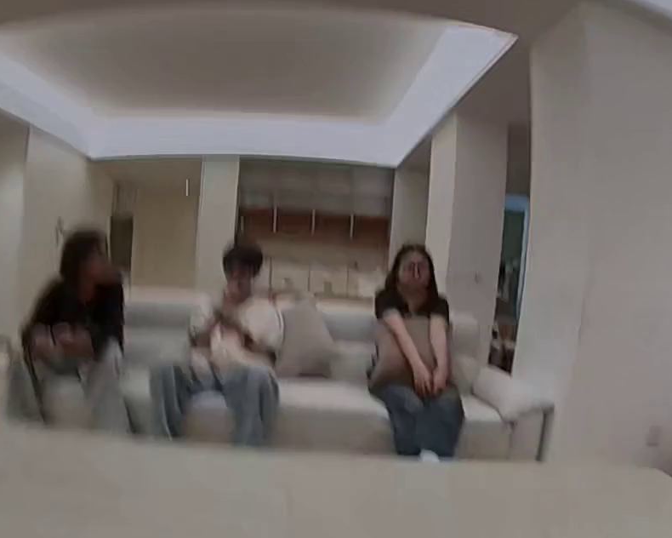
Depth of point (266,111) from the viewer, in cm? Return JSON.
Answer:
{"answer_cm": 515}
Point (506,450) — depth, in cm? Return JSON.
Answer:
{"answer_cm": 197}
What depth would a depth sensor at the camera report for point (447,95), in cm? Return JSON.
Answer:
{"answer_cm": 381}
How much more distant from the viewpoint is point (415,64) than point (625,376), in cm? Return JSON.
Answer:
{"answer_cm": 186}
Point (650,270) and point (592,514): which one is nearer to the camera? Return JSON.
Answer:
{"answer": "point (592,514)"}
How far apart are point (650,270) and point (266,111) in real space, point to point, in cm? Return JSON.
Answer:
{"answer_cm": 422}
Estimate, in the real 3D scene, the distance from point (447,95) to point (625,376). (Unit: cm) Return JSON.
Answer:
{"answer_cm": 268}
